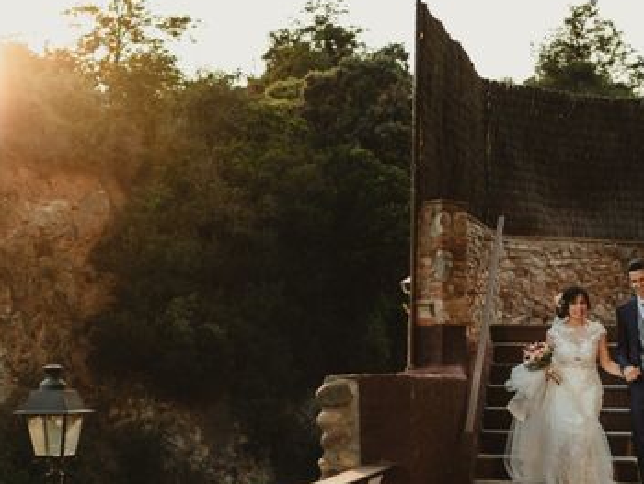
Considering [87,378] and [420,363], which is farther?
[87,378]

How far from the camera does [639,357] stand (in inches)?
369

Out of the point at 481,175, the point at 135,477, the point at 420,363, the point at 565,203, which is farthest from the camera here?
the point at 135,477

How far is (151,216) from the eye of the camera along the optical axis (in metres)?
27.0

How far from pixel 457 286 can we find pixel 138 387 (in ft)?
48.9

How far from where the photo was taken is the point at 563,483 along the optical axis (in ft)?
30.9

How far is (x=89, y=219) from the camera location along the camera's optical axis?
26412 millimetres

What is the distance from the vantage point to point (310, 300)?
2920cm

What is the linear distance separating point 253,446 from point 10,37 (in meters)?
10.0

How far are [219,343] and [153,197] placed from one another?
11.4ft

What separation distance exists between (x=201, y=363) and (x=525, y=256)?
11.1 m

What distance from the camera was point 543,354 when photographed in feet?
32.7

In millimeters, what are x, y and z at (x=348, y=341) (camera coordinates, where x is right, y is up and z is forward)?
(611, -2288, 29528)

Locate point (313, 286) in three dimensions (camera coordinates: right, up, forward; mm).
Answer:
(-192, -1007, 29219)

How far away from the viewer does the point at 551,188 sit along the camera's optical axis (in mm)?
17536

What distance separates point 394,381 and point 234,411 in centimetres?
2069

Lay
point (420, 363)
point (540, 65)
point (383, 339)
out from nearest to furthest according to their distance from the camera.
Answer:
point (420, 363) → point (383, 339) → point (540, 65)

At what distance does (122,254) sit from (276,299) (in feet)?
12.2

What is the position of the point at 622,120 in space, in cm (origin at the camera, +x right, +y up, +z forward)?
(432, 174, 1897)

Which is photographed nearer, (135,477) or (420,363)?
(420,363)

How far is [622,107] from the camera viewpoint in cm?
1901

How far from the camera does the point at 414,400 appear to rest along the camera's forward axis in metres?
7.03

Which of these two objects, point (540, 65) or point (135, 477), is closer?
point (135, 477)
